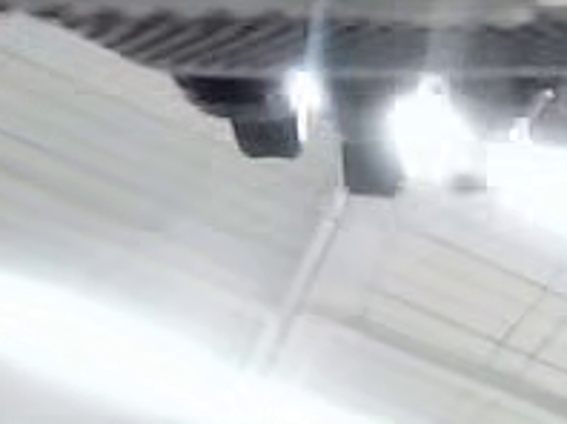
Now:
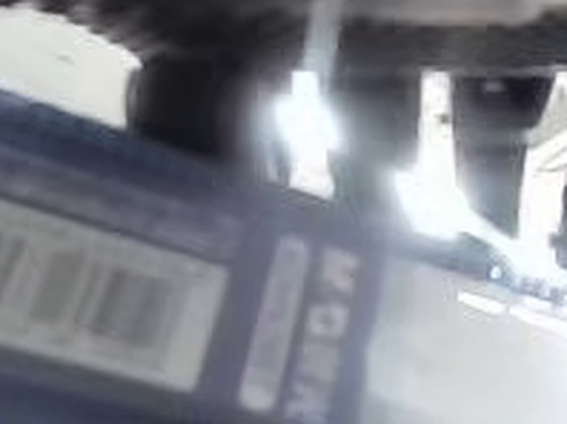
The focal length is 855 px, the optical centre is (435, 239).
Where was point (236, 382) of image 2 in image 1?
out of view
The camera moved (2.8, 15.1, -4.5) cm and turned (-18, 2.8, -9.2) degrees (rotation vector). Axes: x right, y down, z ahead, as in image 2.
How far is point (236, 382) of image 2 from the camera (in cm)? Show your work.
Same point in image 1: out of view, so can't triangulate
Depth ≈ 8.0 cm
